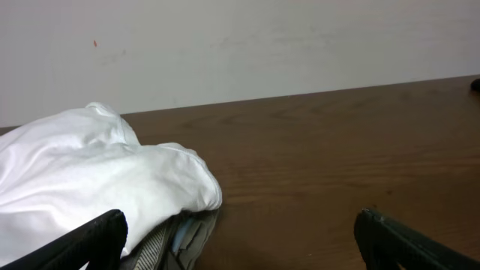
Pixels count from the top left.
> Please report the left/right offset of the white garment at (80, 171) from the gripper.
Left: 14.5 centimetres
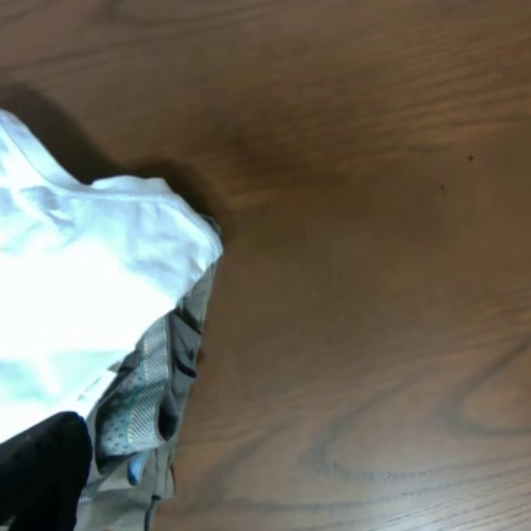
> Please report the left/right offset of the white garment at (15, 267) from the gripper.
Left: 19.7 centimetres
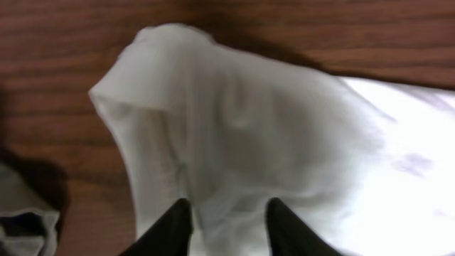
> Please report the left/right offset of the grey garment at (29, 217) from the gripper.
Left: 8.8 centimetres
